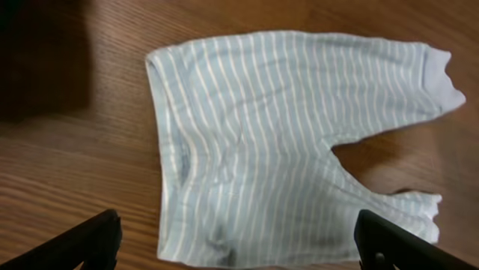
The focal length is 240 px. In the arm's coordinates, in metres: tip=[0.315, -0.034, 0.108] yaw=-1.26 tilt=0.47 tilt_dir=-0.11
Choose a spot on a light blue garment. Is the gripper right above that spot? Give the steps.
Light blue garment: at (268, 96)
Going straight down, the gripper lands at: (210, 169)
Offset right in the picture ~ 0.052 m
Offset up in the picture ~ 0.066 m
Picture right, in the arm's axes = (cos(yaw), sin(yaw)) = (cos(-1.26), sin(-1.26)) = (0.306, -0.952)
Picture up, in the arm's axes = (-sin(yaw), cos(yaw)) = (0.952, 0.306)
Move = offset right * picture right + offset up * picture up = 0.052 * (0.306, -0.952) + 0.066 * (0.952, 0.306) = (0.079, -0.029) m
Target = tip + move = (0.315, -0.034) + (0.079, -0.029) = (0.394, -0.063) m
Distance to move = sqrt(0.079**2 + (-0.029)**2) = 0.084 m
Lined up (within 0.02 m)? 0.084 >= 0.02, so no
